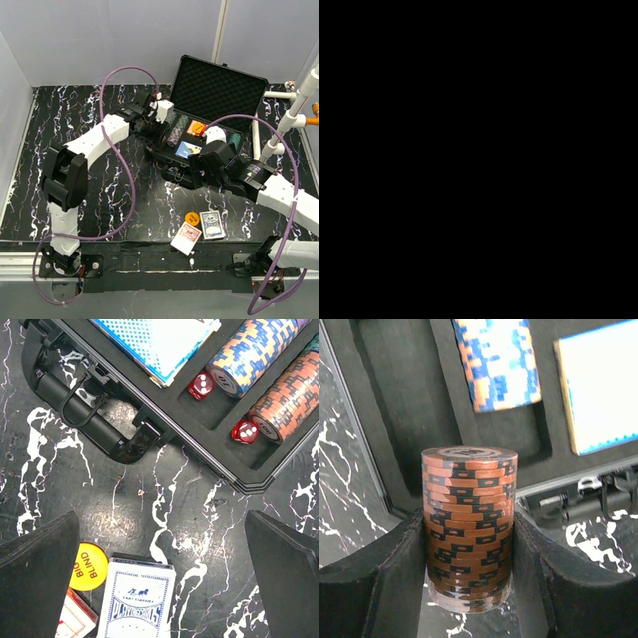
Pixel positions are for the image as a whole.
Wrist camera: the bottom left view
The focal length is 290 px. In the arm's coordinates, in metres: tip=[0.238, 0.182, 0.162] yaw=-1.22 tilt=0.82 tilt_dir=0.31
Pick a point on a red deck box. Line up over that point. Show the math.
Red deck box: pixel (75, 618)
Going straight down, the gripper lands at: (157, 490)
Gap right in the image: about -0.081 m
Gap up in the image: about -0.123 m
Image right, in the arm's axes = (cos(yaw), sin(yaw)) = (cos(-1.22), sin(-1.22)) = (0.344, -0.939)
Image up, in the arm's axes = (-sin(yaw), cos(yaw)) = (0.939, 0.344)
Move = gap right * image right + gap up * image up = -0.081 * (0.344, -0.939) + (-0.123) * (0.939, 0.344) = (-0.143, 0.034) m
New position = tip + move = (0.238, 0.182) + (-0.143, 0.034) = (0.095, 0.216) m
Length of the move = sqrt((-0.143)^2 + 0.034^2) = 0.147 m
Lined up before the move (within 0.02 m)? 0.147 >= 0.02, so no
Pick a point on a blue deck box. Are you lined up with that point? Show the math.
Blue deck box: pixel (136, 600)
Going straight down, the gripper lands at: (157, 490)
Gap right in the image: about -0.021 m
Gap up in the image: about -0.106 m
Image right, in the arm's axes = (cos(yaw), sin(yaw)) = (cos(-1.22), sin(-1.22)) = (0.344, -0.939)
Image up, in the arm's axes = (-sin(yaw), cos(yaw)) = (0.939, 0.344)
Move = gap right * image right + gap up * image up = -0.021 * (0.344, -0.939) + (-0.106) * (0.939, 0.344) = (-0.107, -0.017) m
New position = tip + move = (0.238, 0.182) + (-0.107, -0.017) = (0.131, 0.165) m
Length of the move = sqrt((-0.107)^2 + (-0.017)^2) = 0.108 m
Lined up (within 0.02 m)? 0.108 >= 0.02, so no
